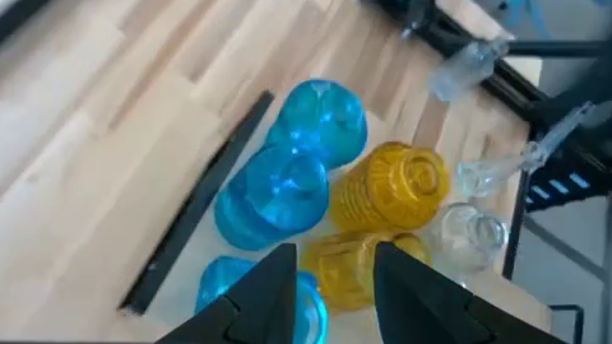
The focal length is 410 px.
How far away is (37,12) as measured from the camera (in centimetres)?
46.6

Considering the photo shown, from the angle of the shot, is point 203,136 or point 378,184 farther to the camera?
point 203,136

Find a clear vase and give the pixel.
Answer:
(468, 233)

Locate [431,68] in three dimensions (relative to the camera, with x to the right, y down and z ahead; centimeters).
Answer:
(21.8, -18.0, 72.9)

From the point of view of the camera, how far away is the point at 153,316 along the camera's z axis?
0.290m

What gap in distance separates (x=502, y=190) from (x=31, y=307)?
692 mm

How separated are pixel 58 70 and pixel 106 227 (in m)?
0.185

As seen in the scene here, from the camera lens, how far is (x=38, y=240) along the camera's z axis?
39.8 cm

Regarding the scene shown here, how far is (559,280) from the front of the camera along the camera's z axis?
1.942m

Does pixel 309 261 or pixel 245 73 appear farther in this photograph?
pixel 245 73

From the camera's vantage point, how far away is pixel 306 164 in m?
0.262

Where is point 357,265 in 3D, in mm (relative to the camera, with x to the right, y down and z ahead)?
(35, 64, 280)

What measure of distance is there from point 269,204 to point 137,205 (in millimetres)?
247

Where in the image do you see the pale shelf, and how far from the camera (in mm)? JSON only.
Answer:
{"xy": [83, 161], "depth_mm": 439}

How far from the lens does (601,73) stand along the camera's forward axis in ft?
2.239

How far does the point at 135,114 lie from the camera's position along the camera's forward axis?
480mm

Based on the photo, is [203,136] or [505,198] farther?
[505,198]

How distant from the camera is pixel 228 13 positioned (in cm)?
58.2

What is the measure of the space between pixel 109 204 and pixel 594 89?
76.0 centimetres
